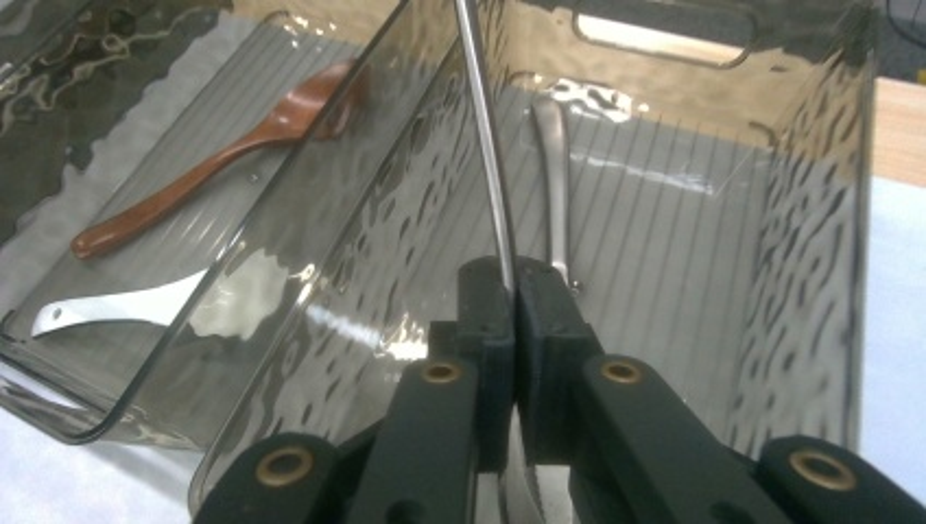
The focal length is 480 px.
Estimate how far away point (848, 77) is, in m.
0.184
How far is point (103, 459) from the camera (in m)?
0.206
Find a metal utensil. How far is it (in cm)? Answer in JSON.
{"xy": [151, 304], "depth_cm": 21.8}
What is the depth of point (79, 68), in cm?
23.8
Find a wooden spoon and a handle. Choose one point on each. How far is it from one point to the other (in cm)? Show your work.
Wooden spoon: pixel (285, 125), depth ≈ 25.9 cm
Handle: pixel (116, 230), depth ≈ 24.6 cm
Gap across the image ≈ 10.2 cm
Depth gap = 25.9 - 24.6 = 1.3 cm
Straight-line distance = √(gap across the image² + depth gap²) = √(10.2² + 1.3²) = 10.3 cm
